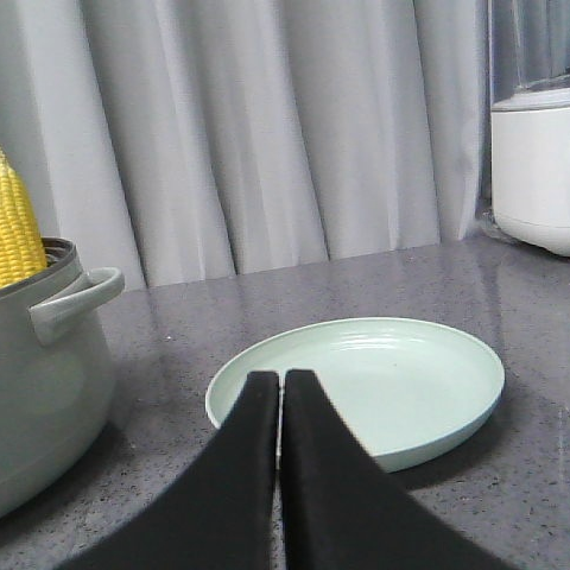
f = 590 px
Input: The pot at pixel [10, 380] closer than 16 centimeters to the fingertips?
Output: No
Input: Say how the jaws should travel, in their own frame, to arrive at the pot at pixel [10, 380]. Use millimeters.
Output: Left by 148 millimeters, down by 104 millimeters, forward by 181 millimeters
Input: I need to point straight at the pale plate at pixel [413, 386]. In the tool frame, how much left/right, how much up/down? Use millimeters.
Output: Right by 95 millimeters, down by 157 millimeters
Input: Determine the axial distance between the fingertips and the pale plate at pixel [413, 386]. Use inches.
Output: 10.0 inches
